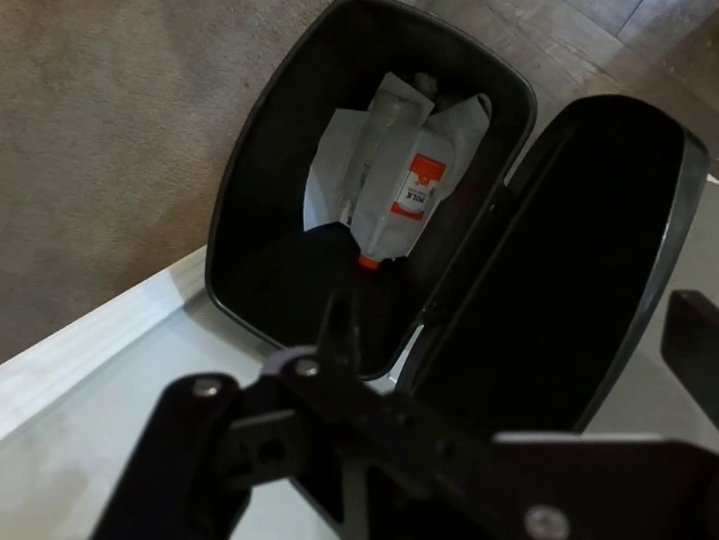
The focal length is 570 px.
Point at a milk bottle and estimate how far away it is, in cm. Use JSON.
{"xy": [406, 191], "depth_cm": 90.5}
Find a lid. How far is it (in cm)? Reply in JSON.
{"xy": [554, 270], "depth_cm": 49.3}
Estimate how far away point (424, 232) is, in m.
0.930
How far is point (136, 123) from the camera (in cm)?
116.6
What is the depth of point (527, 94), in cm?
56.6
